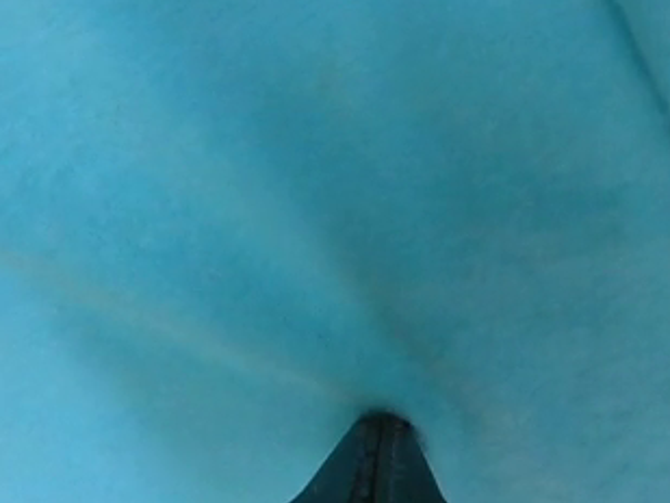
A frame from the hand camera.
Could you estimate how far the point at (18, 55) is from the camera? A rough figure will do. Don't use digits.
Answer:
One hundred seven millimetres
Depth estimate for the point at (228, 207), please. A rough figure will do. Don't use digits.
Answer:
One hundred twenty millimetres
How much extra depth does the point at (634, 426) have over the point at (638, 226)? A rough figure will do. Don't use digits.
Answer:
Twenty-five millimetres
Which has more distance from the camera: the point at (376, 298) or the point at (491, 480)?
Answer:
The point at (491, 480)
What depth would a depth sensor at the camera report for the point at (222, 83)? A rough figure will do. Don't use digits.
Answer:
One hundred ten millimetres
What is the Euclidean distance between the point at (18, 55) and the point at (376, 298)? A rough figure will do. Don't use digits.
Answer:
Fifty-eight millimetres
